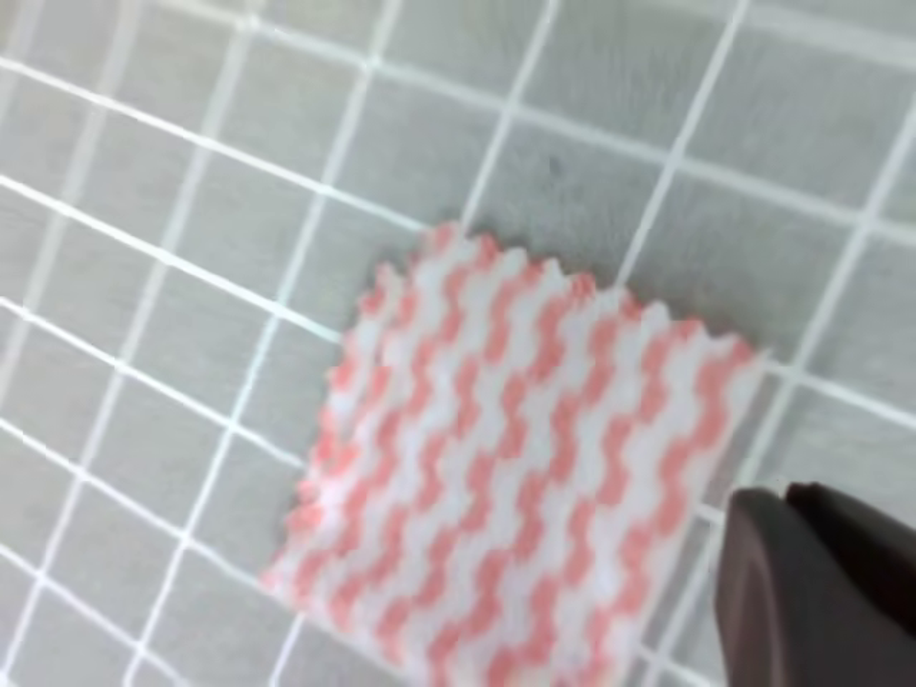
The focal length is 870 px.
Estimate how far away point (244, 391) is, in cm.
27.2
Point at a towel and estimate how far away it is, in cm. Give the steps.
Position in the image: (515, 474)
Edges: (323, 403), (677, 552)
Apparent size = sqrt((677 - 323)^2 + (552 - 403)^2) = 384 px
Physical size ≈ 10.9 cm
Distance = focal length * physical size / apparent size = 870 * 10.9 / 384 = 24.7 cm
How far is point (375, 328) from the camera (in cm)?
25.4
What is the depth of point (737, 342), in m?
0.215
